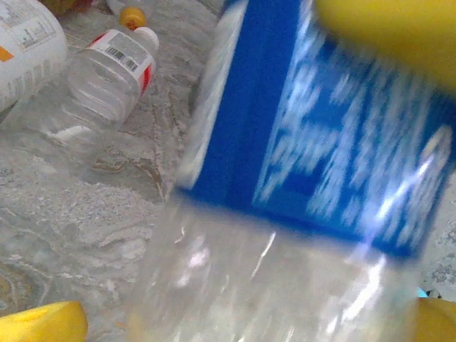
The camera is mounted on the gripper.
- If this photo were flipped vertically, which side of the white cap at <148, 33> would the bottle at <20, 43> appear on, right or left?
- left
- After rotating the image a quarter turn to the left, would the bottle at <20, 43> sit above or below the white cap at <148, 33>?
- below
- With view-space z negative in front of the camera, would the white cap at <148, 33> or the bottle at <20, 43> have a z of smaller magnitude? Answer the bottle at <20, 43> or the white cap at <148, 33>.
- the bottle
- Suppose the white cap at <148, 33> were placed in the bottle at <20, 43>'s spot. Would it appear larger in the camera image than it does now?
- yes
